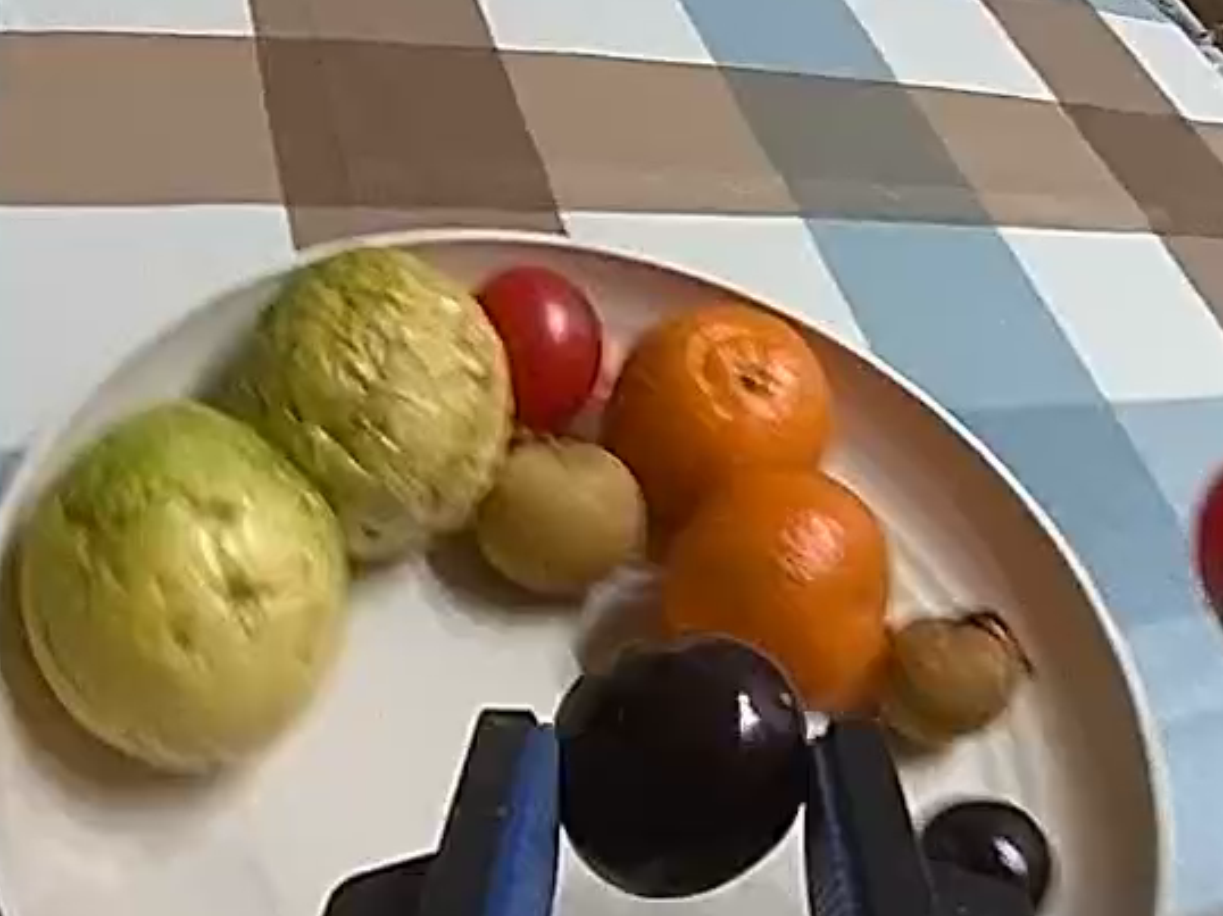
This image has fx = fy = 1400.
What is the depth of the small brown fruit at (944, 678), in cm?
29.7
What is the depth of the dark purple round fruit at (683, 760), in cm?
15.7
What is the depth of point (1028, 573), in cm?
30.9
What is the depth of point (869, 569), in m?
0.270
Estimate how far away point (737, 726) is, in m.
0.144
